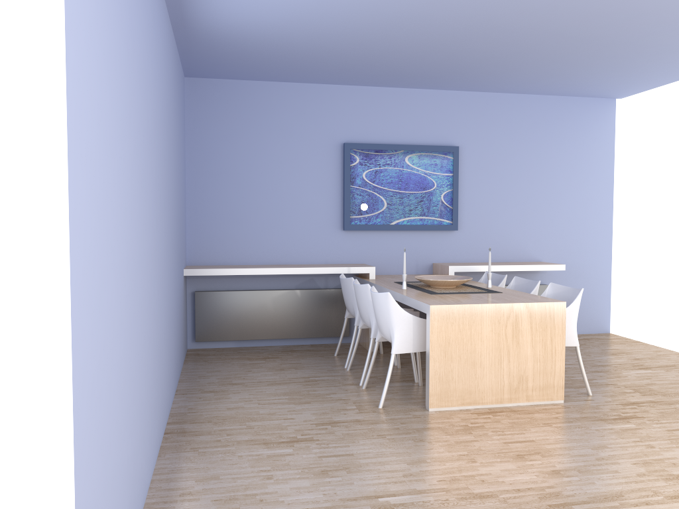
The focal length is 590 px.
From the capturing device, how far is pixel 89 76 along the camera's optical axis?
160 centimetres

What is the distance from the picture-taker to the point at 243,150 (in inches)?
233

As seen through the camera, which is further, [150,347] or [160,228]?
[160,228]

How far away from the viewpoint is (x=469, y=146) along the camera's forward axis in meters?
6.39

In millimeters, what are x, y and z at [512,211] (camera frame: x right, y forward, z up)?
(1917, 6527, 482)

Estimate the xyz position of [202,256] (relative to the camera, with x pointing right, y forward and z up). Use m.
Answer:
(-1.37, 5.89, -0.02)

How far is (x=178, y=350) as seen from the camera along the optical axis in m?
4.74

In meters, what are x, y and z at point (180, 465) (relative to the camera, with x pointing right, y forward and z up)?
(-0.83, 3.06, -1.10)

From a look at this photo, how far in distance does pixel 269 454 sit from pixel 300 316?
288 cm

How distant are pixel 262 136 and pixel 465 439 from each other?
371 centimetres

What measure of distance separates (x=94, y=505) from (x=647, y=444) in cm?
303

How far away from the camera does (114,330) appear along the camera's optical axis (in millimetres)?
1938

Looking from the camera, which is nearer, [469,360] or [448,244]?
[469,360]

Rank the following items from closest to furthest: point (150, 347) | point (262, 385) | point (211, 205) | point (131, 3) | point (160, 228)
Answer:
point (131, 3) < point (150, 347) < point (160, 228) < point (262, 385) < point (211, 205)

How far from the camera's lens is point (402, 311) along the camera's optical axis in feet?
13.3

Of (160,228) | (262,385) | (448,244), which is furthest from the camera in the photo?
(448,244)

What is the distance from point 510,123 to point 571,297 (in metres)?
2.63

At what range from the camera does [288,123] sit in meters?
5.99

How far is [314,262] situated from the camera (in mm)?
6123

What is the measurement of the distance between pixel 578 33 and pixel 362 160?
7.83ft

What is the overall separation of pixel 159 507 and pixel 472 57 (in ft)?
13.8

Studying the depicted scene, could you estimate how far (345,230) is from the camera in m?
6.10

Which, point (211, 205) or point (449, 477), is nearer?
point (449, 477)
